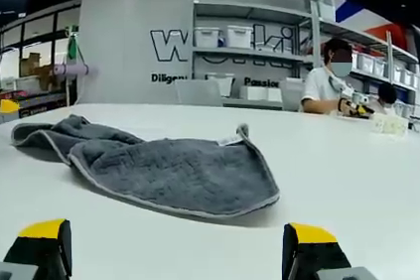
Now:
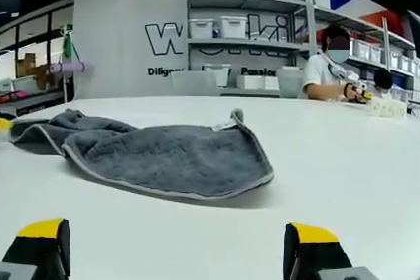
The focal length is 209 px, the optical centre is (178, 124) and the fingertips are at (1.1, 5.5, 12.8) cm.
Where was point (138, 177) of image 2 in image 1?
[145, 192]
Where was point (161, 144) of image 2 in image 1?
[167, 158]
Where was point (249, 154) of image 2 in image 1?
[255, 172]
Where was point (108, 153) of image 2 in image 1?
[114, 165]
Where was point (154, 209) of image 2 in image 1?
[159, 224]
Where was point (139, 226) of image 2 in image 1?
[142, 239]
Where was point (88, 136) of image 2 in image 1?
[94, 146]
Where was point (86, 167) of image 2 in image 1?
[92, 178]
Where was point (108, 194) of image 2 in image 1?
[114, 207]
